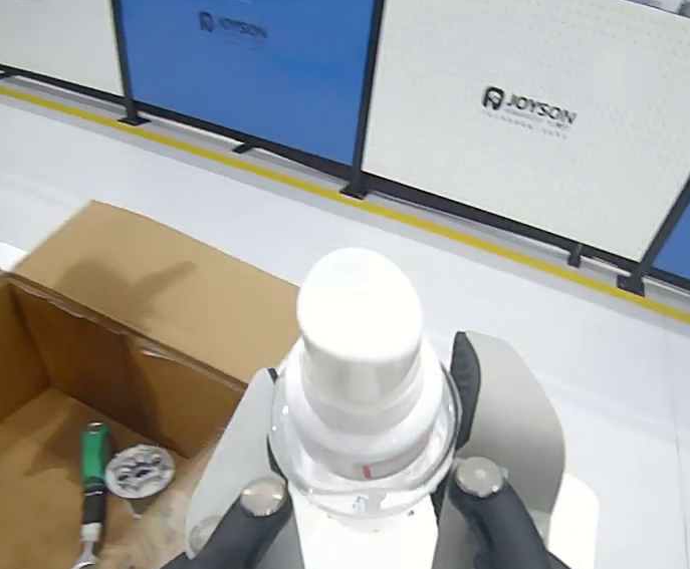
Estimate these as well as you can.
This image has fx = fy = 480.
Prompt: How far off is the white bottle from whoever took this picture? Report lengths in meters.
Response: 0.07 m

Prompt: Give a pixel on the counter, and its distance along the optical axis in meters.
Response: not in this picture

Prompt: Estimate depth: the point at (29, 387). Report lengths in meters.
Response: 0.56 m

